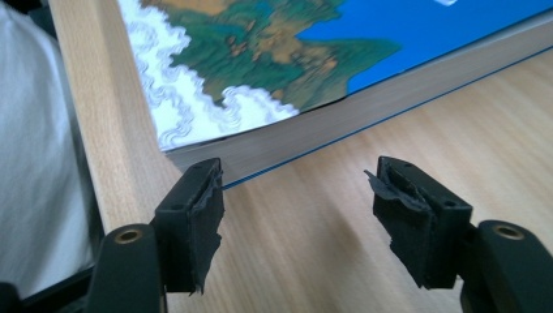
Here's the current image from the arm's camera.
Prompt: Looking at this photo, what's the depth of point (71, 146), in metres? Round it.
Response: around 0.17 m

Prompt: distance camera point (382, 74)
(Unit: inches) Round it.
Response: around 4 in

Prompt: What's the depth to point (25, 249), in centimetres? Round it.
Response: around 14 cm

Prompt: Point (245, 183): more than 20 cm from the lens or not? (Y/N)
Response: N

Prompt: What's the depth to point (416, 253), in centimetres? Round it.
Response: around 7 cm

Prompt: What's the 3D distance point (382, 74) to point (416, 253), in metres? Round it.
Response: around 0.07 m

